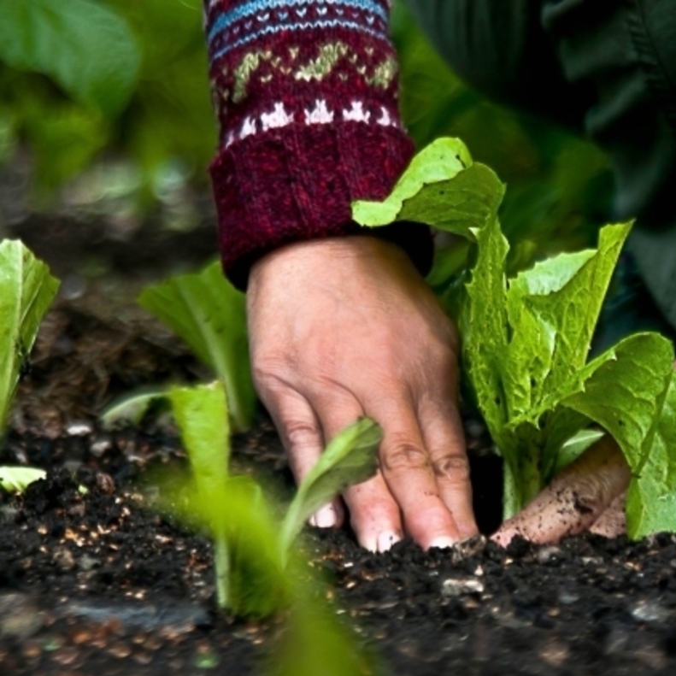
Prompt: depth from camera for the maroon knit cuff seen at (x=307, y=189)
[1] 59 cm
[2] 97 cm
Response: [2] 97 cm

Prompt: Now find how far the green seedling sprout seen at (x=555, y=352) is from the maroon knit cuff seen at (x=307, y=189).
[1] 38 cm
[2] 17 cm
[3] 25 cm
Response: [2] 17 cm

